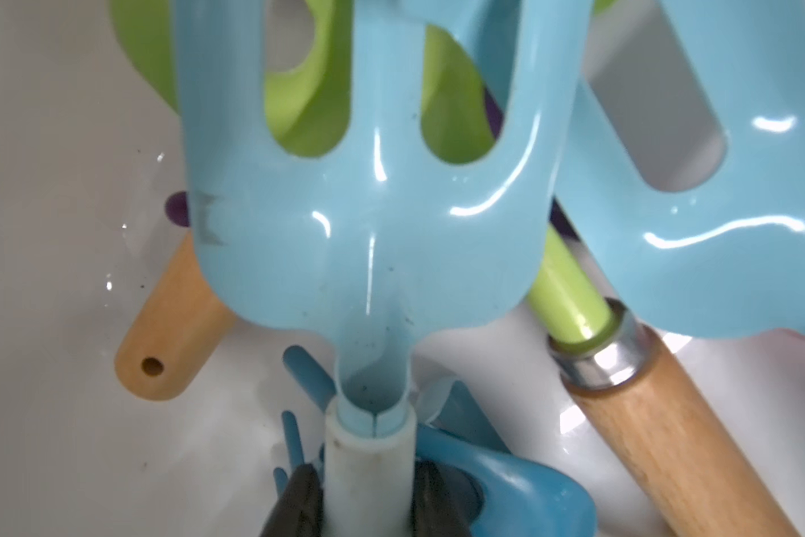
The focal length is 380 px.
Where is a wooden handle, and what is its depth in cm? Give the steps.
Location: (184, 320)
Edges: (145, 302), (216, 345)
Size in pixels = sqrt((216 - 145)^2 + (345 - 302)^2) = 83 px
Actual size: about 2.1 cm
Depth = focal length * actual size / size in pixels = 380 * 2.1 / 83 = 9.6 cm
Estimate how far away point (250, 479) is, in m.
0.136
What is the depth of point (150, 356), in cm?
10.2
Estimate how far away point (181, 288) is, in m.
0.096
